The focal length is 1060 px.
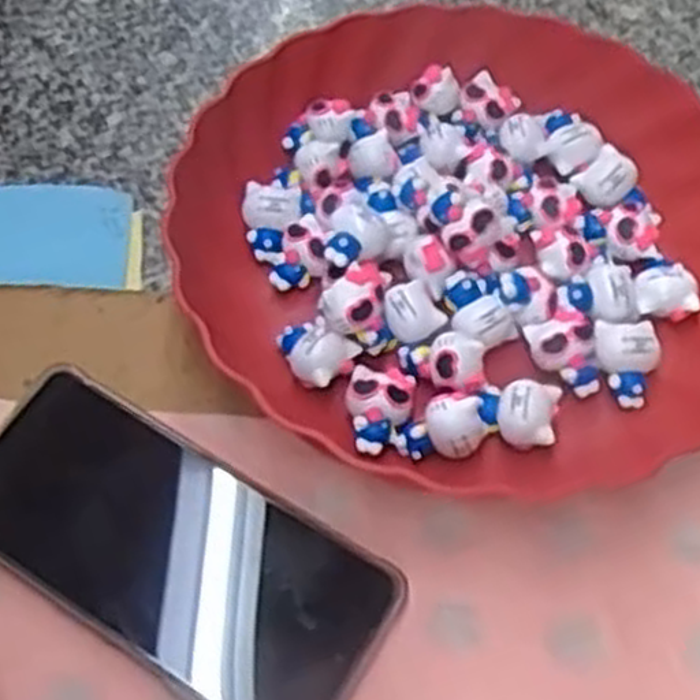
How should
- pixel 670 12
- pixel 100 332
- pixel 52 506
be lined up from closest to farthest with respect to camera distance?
pixel 52 506 → pixel 100 332 → pixel 670 12

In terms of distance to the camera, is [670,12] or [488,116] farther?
[670,12]

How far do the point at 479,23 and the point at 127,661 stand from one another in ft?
1.036

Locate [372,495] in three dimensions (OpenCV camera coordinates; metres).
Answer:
(0.008, 0.055, 0.414)

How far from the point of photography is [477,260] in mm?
444

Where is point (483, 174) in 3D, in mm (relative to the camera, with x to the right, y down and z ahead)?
(59, -78, 472)

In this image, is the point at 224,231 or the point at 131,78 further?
the point at 131,78

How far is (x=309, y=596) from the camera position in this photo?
0.391m

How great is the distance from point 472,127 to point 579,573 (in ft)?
0.681

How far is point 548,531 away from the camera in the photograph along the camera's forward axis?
42.2cm

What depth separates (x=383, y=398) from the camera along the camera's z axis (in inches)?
16.24

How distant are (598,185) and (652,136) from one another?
35mm

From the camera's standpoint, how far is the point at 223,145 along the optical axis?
453 mm

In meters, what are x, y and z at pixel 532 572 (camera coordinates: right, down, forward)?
(0.068, 0.083, 0.413)

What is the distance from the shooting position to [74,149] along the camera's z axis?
489 millimetres

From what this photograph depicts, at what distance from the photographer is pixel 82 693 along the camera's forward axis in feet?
1.230

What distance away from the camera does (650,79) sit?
484 mm

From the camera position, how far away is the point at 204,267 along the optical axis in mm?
437

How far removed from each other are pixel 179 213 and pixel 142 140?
89 mm

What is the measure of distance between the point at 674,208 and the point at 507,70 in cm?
9.9

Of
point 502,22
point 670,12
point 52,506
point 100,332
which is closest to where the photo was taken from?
point 52,506

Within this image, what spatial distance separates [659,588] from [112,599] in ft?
0.664

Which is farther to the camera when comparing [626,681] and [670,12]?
[670,12]
